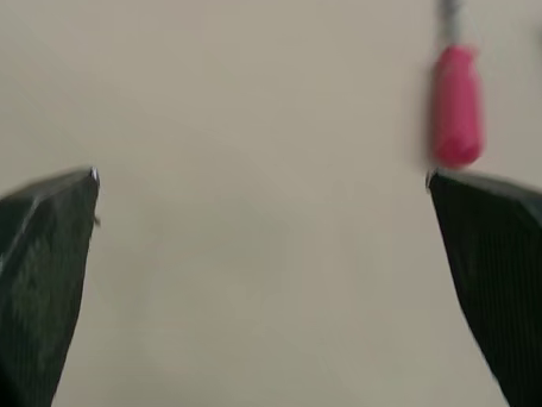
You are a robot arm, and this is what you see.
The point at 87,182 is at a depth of 9.0 centimetres.
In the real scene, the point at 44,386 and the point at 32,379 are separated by 0.5 centimetres, point to point.
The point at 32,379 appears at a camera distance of 6.2 centimetres.
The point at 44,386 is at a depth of 6.6 centimetres.
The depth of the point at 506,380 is 7.4 centimetres.
